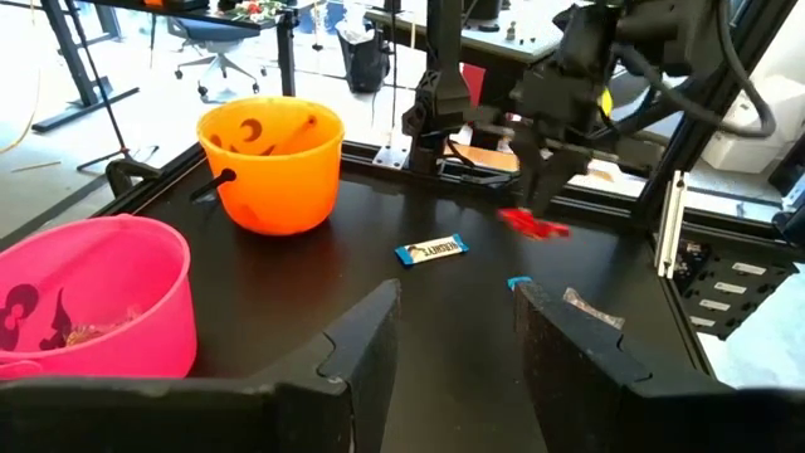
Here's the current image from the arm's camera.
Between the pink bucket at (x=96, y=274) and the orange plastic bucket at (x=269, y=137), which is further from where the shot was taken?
the orange plastic bucket

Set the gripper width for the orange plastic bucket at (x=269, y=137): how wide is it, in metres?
0.145 metres

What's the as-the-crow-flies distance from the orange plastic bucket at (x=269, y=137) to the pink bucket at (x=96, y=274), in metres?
0.287 metres

